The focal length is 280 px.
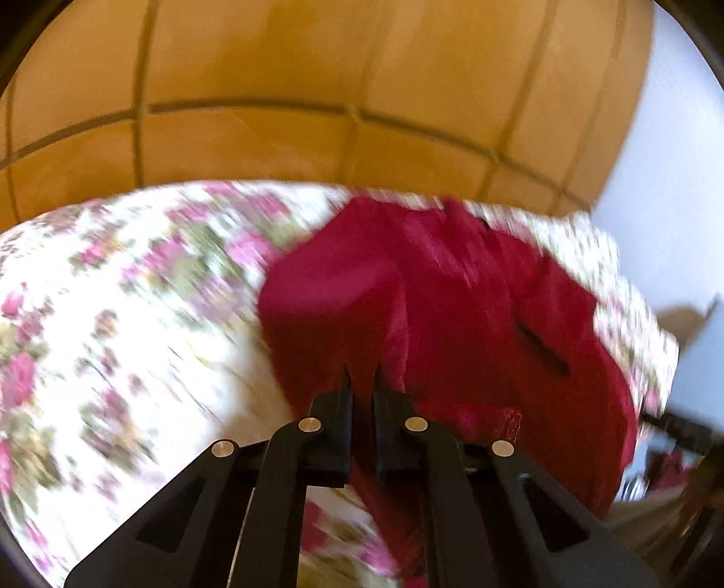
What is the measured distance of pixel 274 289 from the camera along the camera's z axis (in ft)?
0.684

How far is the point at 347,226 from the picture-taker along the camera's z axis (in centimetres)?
29.6

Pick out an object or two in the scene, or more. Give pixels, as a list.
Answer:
- floral cover [113,339]

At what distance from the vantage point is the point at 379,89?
0.377 meters

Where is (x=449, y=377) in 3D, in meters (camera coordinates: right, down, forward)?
(0.063, 0.055, 0.189)

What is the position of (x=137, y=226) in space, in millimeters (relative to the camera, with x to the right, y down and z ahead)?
(-260, -87, 237)

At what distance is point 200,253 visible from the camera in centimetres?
23.8

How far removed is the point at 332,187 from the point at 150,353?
14.51 inches

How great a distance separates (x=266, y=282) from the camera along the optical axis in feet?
0.729

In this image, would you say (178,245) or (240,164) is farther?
(240,164)

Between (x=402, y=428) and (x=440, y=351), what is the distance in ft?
0.456

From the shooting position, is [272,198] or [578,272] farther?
[578,272]

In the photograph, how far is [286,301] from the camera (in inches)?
7.74

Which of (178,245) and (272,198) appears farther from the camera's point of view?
(272,198)

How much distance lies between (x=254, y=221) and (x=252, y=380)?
0.192 meters

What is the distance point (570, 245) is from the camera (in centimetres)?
66.6

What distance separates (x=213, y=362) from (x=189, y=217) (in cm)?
19.2

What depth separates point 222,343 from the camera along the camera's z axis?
0.606 feet
